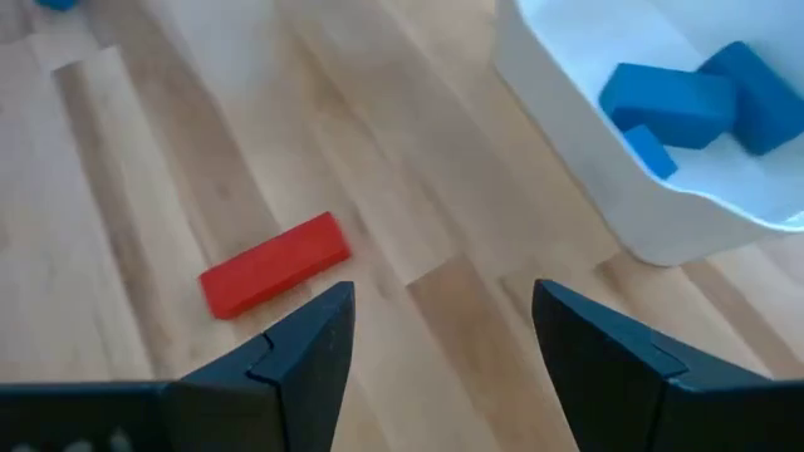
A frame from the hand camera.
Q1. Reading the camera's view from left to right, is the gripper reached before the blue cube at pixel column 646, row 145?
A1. Yes.

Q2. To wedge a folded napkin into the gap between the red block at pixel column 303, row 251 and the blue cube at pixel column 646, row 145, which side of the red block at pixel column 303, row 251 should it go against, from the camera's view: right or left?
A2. Right.

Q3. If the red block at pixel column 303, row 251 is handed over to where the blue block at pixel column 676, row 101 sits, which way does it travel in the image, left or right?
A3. Right.

